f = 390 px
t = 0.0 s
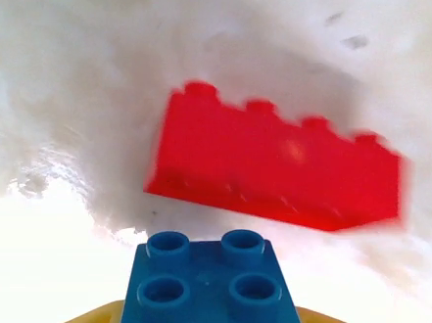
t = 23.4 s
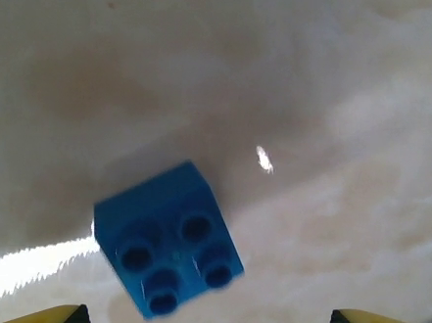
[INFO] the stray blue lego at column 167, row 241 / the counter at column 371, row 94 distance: 79 mm
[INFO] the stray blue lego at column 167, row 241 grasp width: 30 mm
